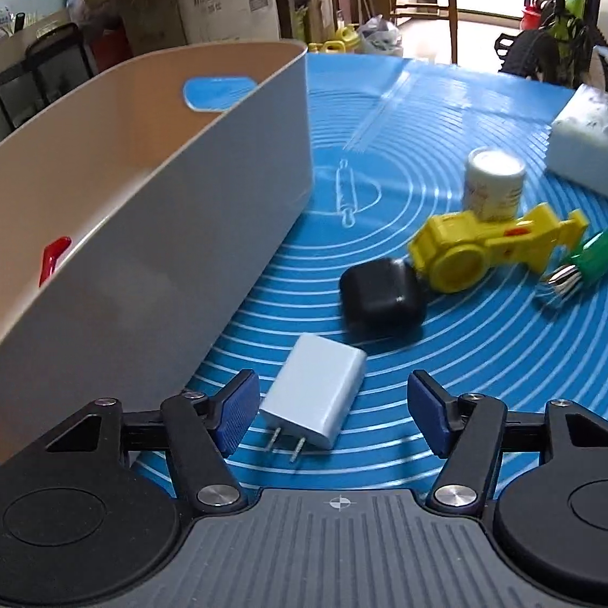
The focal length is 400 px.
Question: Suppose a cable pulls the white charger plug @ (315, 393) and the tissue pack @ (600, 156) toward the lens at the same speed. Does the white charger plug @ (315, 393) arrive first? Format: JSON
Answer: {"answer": "yes"}

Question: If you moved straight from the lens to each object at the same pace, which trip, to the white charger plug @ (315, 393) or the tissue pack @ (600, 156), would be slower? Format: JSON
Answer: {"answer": "the tissue pack"}

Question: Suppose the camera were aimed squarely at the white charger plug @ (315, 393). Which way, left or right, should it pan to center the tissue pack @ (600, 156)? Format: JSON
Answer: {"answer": "right"}

